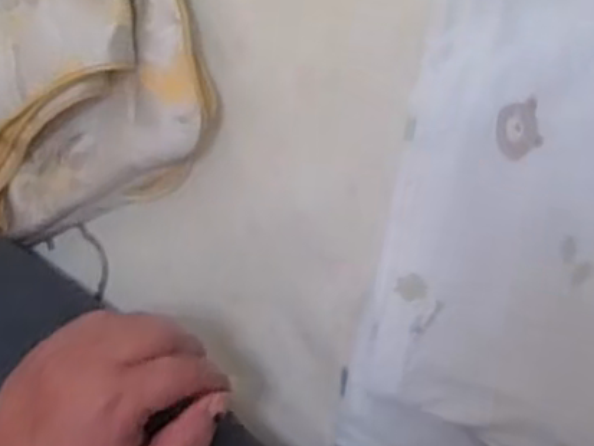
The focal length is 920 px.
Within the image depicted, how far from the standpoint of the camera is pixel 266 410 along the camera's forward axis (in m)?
0.558

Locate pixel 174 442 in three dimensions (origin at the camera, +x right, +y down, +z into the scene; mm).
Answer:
(-57, 103, 429)

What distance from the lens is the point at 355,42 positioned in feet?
1.804

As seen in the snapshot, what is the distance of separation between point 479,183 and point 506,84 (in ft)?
0.192

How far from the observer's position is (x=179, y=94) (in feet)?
1.750

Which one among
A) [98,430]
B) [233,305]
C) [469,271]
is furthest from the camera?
[233,305]

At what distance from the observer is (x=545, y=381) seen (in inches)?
19.95

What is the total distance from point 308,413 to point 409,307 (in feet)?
0.315

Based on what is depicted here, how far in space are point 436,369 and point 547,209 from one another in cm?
10.9

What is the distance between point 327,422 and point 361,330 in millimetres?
61

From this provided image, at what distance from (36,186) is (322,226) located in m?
0.182

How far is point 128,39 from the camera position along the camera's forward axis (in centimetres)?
54.7

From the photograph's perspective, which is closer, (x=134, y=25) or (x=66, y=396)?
(x=66, y=396)

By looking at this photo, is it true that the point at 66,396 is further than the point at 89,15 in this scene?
No

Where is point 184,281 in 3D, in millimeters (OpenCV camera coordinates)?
(-70, 36, 573)

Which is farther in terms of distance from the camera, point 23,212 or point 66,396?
point 23,212

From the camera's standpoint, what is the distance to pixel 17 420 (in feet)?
1.413

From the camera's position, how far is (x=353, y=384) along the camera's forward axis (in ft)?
1.741

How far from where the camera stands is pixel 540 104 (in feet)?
1.686

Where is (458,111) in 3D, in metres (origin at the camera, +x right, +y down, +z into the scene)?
(0.092, -0.063, 0.520)

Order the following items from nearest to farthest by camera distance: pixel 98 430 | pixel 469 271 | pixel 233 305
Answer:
pixel 98 430, pixel 469 271, pixel 233 305

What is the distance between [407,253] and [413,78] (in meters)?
0.103

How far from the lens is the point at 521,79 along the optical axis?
1.695 feet
